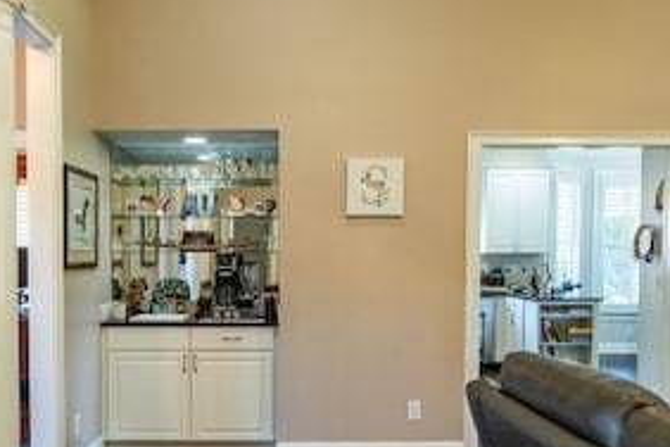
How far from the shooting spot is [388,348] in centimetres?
428

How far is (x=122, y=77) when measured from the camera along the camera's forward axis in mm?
4044

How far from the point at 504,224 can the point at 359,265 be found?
400 centimetres

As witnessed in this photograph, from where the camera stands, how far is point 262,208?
4782 mm

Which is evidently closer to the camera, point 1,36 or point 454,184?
point 1,36

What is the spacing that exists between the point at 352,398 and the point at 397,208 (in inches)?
49.9

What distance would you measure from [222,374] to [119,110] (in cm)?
187

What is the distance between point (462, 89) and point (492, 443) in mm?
2602

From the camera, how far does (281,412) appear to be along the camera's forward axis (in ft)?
13.8

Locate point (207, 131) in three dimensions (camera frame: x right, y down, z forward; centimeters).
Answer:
(-87, -62, 422)

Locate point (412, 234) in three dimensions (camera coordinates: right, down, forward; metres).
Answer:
(0.47, 0.06, 4.29)

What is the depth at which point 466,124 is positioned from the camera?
4318 millimetres

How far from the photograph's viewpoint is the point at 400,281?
14.1 feet

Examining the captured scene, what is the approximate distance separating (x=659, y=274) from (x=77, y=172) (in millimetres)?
3910

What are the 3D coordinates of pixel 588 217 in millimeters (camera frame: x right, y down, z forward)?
(3041, -88, 8394)

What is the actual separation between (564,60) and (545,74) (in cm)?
15

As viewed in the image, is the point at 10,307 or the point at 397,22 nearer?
the point at 10,307

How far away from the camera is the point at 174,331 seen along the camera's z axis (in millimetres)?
4177

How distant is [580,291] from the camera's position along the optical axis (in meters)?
8.20

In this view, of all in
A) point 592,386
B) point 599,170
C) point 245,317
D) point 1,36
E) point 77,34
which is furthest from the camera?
point 599,170

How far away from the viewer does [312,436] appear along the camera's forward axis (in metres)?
4.22

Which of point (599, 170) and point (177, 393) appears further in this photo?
point (599, 170)

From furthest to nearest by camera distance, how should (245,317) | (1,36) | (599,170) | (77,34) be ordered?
(599,170), (245,317), (77,34), (1,36)
